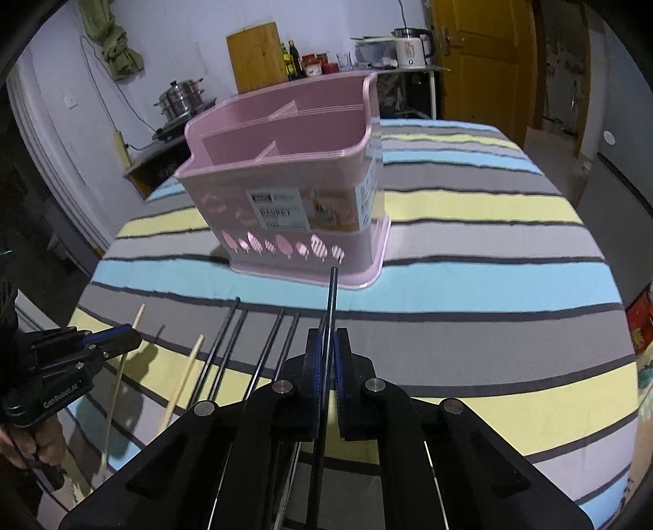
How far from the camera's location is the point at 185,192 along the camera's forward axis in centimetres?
38.0

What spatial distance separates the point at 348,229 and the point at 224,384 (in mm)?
142

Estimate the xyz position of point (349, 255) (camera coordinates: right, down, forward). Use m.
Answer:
(0.017, -0.012, 0.173)

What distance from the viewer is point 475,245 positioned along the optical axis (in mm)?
187

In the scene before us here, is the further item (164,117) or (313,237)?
(164,117)

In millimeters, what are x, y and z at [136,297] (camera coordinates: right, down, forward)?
(-233, 29, 245)

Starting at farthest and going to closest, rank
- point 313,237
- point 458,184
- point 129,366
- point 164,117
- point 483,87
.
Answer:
1. point 164,117
2. point 483,87
3. point 458,184
4. point 129,366
5. point 313,237

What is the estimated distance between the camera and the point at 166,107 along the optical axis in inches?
36.46

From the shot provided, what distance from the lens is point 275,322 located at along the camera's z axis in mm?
188

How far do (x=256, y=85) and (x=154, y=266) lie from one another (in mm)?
1436

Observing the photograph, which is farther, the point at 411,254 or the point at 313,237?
the point at 411,254

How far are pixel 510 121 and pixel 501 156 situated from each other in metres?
1.669

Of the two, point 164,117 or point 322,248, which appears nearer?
point 322,248

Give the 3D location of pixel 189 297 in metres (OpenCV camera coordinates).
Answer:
(-0.134, 0.024, 0.223)

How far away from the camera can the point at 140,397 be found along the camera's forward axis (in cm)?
16.3

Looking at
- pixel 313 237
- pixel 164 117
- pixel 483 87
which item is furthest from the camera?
pixel 164 117

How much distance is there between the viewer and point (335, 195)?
0.432 ft

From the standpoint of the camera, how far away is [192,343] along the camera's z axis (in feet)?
0.623

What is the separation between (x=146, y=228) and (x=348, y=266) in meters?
0.363

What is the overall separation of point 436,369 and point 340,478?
90 millimetres

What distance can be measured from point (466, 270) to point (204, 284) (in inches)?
9.30

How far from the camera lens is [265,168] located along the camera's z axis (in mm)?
128

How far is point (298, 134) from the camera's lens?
5.88 inches
